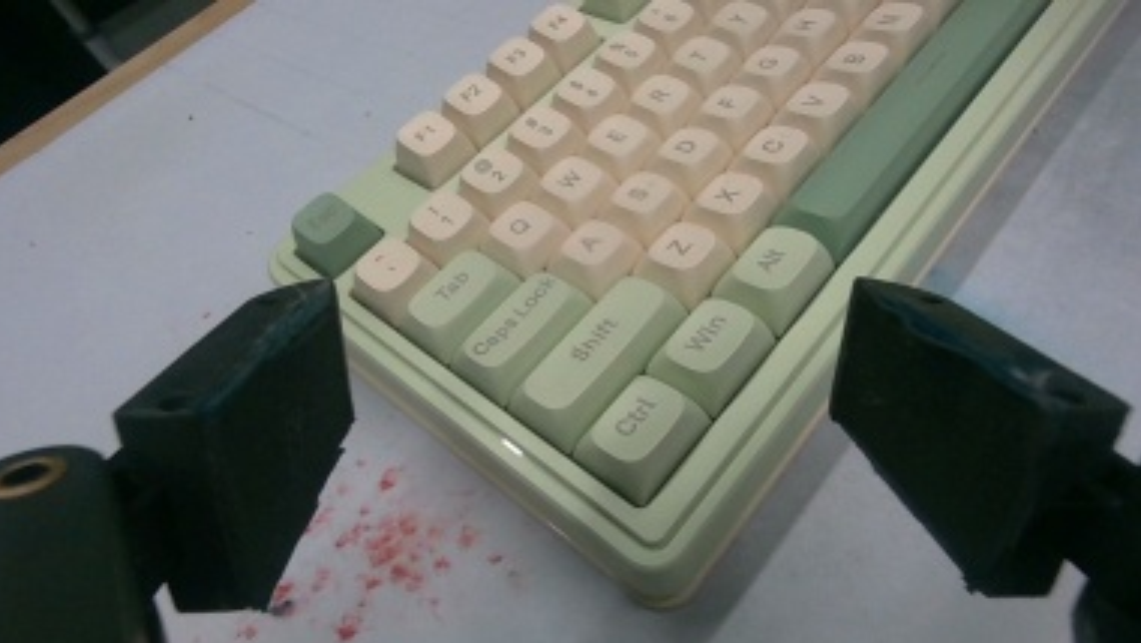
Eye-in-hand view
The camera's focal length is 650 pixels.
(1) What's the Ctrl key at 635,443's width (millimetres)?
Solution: It measures about 22 mm.
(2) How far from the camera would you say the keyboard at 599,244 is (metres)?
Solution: The camera is 0.152 m from the keyboard at 599,244.
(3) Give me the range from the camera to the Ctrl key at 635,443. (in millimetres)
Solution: Approximately 123 mm.
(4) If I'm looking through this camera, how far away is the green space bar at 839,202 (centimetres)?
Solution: About 14.4 cm.
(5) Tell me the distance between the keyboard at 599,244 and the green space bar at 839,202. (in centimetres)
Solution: My estimate is 5.4 cm.
